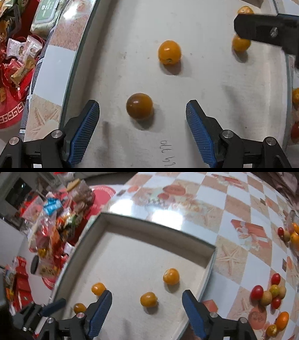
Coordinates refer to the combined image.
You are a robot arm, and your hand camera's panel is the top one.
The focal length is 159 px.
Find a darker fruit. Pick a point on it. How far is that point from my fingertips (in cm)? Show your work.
Where the fingertips would meet: pixel (142, 102), depth ≈ 13.1 cm
Darker fruit: pixel (139, 106), depth ≈ 12.2 cm
Forward = object depth - fingertip depth = 12.2 - 13.1 = -0.9 cm
Right of the fingertips ≈ -0.2 cm
Down from the fingertips ≈ 0.1 cm
Total distance = sqrt(forward^2 + right^2 + down^2) = sqrt((-0.9)^2 + (-0.2)^2 + 0.1^2) = 0.9 cm
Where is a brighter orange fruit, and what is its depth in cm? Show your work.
Pixel: (169, 52)
Edge pixels: (157, 53), (181, 53)
Apparent span = 181 - 157 = 24 px
Real span ≈ 2.2 cm
Depth = focal length * real span / apparent span = 159 * 2.2 / 24 = 14.6 cm
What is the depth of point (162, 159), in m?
0.125
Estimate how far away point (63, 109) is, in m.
0.111
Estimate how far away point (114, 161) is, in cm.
12.5
